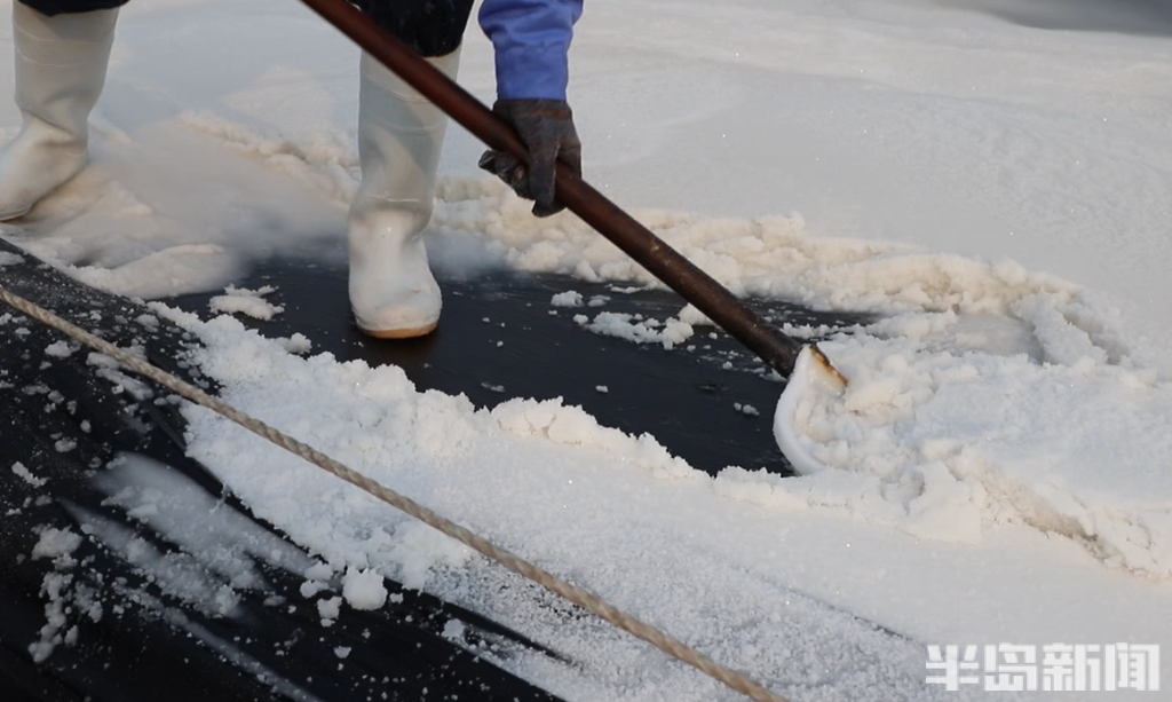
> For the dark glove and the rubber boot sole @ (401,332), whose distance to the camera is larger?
The rubber boot sole.
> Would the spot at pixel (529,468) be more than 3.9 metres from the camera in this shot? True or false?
False.
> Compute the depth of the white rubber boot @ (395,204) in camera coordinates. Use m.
2.48 metres.
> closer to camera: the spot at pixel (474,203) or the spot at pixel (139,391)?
The spot at pixel (139,391).
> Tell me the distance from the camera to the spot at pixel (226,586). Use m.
1.91 metres.
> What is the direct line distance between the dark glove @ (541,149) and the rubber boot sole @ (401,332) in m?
0.45 metres.
